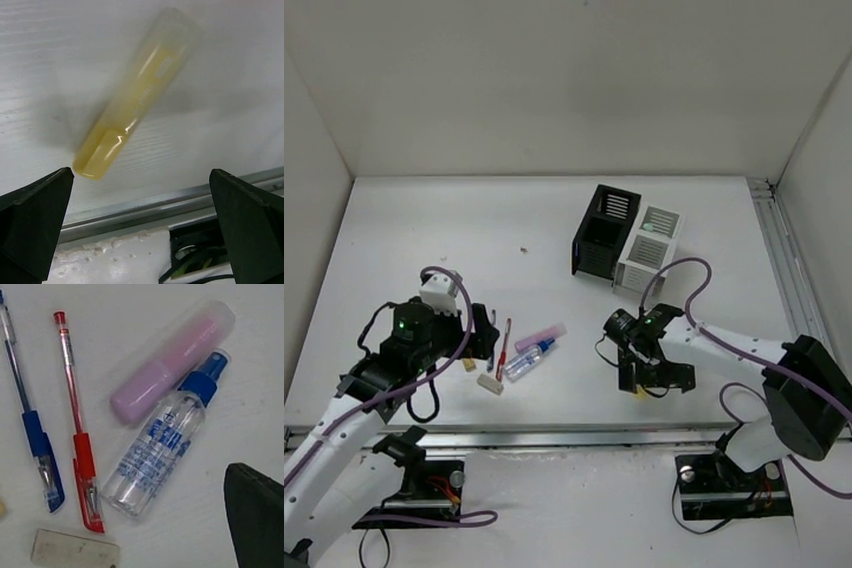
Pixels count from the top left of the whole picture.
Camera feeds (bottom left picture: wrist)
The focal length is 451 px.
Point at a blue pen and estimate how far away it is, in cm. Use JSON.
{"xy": [21, 400], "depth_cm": 29.0}
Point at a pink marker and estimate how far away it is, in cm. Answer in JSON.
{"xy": [170, 361], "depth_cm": 30.6}
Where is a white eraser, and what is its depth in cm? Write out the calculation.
Position in the image: (74, 552)
Endpoints: (33, 546), (118, 560)
Size in pixels = sqrt((118 - 33)^2 + (560 - 546)^2) = 86 px
Physical size: about 5.4 cm
Depth = focal length * physical size / size in pixels = 451 * 5.4 / 86 = 28.3 cm
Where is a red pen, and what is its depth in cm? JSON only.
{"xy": [74, 412], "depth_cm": 29.5}
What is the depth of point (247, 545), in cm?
12.4
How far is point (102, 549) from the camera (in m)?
0.280
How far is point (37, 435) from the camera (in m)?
0.282
